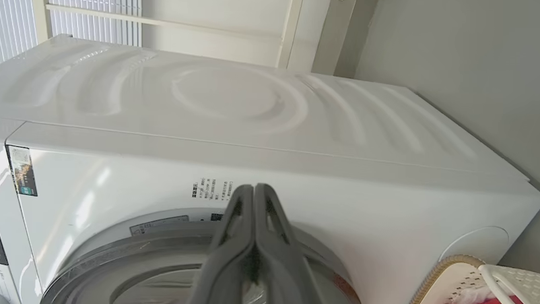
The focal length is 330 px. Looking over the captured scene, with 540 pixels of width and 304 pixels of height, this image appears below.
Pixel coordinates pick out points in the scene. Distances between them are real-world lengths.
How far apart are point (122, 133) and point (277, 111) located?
0.777 ft

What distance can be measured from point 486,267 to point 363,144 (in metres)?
0.202

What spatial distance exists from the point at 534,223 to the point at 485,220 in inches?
3.27

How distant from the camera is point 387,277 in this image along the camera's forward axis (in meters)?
0.499

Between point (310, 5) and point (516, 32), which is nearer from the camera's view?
point (516, 32)

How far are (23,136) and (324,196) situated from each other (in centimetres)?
35.1

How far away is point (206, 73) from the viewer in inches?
24.24

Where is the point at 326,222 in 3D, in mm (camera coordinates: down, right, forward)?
(87, 71, 430)

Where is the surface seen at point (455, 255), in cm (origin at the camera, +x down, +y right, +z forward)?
(13.4, 24.2, 45.7)

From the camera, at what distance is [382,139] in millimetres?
504

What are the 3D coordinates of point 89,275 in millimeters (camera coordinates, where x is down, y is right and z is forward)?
(148, -217, 387)

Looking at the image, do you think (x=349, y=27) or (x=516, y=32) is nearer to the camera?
(x=516, y=32)

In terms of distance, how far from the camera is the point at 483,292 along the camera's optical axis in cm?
47.0

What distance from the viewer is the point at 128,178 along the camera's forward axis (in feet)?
1.209

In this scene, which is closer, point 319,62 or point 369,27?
point 369,27

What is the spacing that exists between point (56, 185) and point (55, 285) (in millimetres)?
132

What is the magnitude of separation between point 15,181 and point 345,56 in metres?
0.924

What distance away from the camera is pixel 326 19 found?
43.73 inches

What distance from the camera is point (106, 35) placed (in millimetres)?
1061

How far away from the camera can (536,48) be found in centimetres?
49.0

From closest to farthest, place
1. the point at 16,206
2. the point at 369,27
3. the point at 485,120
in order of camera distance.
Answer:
1. the point at 16,206
2. the point at 485,120
3. the point at 369,27

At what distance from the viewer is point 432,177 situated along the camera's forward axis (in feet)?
1.434

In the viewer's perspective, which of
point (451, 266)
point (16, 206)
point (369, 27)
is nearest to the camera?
point (16, 206)
